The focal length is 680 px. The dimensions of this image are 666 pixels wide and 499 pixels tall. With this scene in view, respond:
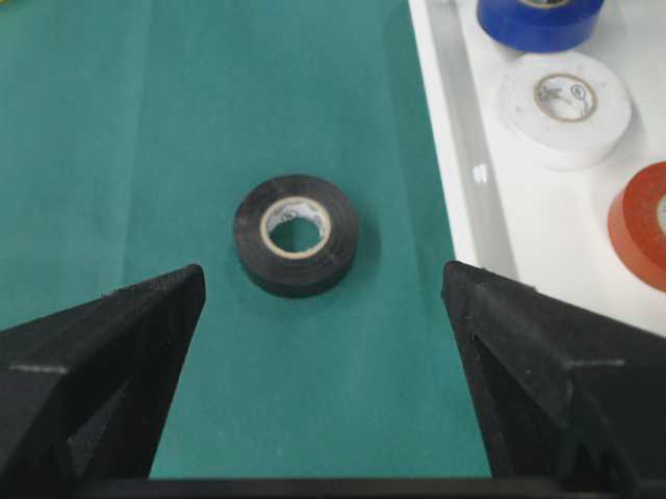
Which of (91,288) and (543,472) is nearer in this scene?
(543,472)

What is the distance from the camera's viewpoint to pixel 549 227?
1.245 feet

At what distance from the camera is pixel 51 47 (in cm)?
43.7

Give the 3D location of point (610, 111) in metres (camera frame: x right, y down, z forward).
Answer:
(0.164, -0.086, 0.393)

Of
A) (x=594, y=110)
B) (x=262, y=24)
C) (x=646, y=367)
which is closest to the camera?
(x=646, y=367)

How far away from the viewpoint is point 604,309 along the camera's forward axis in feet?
1.169

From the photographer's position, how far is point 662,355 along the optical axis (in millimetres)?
93

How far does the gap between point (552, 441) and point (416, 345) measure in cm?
23.0

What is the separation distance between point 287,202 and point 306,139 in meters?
0.056

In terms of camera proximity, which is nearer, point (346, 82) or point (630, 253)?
point (630, 253)

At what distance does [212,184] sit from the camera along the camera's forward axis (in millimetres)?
391

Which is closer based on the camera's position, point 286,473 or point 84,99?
point 286,473

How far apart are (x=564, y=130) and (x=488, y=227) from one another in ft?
0.238

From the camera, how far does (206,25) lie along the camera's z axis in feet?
1.474

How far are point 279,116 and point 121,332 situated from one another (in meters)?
0.322

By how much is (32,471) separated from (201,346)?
10.43 inches

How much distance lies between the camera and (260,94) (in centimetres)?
42.3

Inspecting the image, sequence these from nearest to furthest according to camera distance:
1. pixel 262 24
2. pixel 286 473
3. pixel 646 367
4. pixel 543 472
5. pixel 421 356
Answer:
pixel 646 367 < pixel 543 472 < pixel 286 473 < pixel 421 356 < pixel 262 24

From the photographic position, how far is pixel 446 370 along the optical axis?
34.3 cm

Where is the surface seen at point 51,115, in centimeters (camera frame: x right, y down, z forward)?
(-16.9, -8.8, 41.1)

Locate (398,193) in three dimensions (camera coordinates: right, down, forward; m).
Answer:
(0.040, -0.038, 0.391)

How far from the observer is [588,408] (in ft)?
0.279

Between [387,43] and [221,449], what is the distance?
0.915 feet
